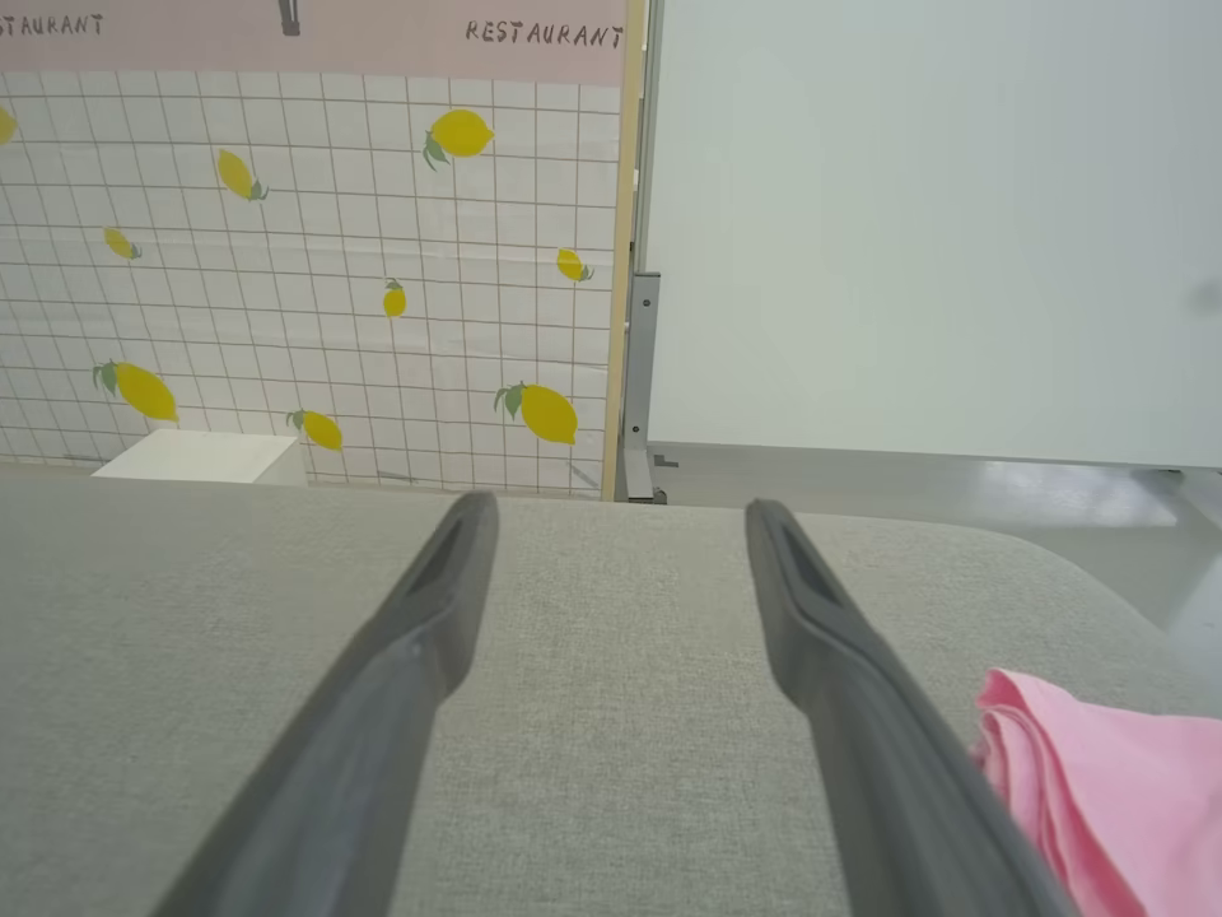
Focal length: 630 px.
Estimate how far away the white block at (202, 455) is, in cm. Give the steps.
Physical size: about 23.5 cm
Edge pixels: (123, 452), (301, 460)
Size in pixels = sqrt((301 - 123)^2 + (460 - 452)^2) = 178 px
Distance = focal length * physical size / size in pixels = 630 * 23.5 / 178 = 83.2 cm
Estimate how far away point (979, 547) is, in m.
0.399
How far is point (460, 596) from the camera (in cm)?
8.3
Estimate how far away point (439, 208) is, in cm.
76.2
